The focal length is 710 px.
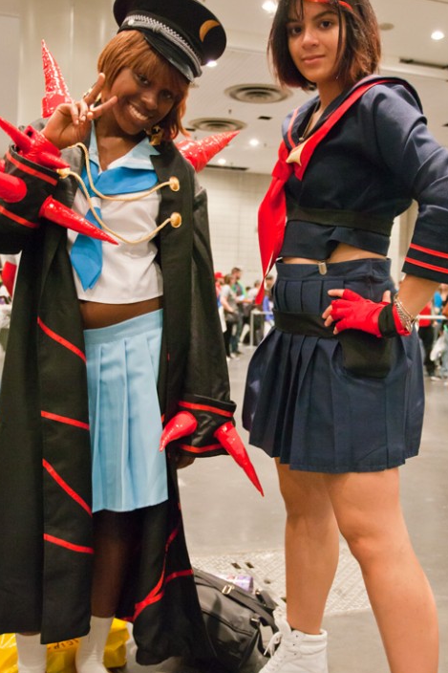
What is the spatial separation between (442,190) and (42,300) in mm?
851

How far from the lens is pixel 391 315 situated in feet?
4.34

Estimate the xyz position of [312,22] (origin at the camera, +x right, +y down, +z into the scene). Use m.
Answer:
(0.18, -0.63, 1.48)

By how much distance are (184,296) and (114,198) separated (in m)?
0.27

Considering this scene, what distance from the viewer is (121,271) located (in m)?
1.61

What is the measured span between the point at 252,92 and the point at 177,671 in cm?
1095

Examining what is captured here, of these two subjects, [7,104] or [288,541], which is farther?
[7,104]

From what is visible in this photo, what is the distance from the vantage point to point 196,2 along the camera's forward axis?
1566 mm

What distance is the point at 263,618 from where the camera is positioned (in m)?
2.02

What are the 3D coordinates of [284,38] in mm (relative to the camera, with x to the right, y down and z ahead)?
(130, -640, 1574)

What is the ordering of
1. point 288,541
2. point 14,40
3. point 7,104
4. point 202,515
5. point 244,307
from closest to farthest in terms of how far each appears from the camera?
point 288,541, point 202,515, point 14,40, point 7,104, point 244,307

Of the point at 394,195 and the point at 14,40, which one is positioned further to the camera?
the point at 14,40

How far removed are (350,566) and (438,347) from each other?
764 cm

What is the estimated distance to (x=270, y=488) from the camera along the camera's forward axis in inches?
154

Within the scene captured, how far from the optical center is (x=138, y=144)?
1660mm

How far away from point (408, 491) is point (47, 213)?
293 centimetres

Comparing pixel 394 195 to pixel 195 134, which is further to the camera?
pixel 195 134

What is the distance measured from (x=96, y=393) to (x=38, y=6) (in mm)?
6394

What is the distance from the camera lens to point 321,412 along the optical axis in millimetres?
1441

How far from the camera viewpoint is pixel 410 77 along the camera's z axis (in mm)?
10514

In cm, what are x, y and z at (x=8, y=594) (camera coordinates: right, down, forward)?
(-48, 57, 155)

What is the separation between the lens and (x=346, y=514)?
4.65 feet

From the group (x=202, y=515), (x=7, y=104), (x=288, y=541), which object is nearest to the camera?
(x=288, y=541)
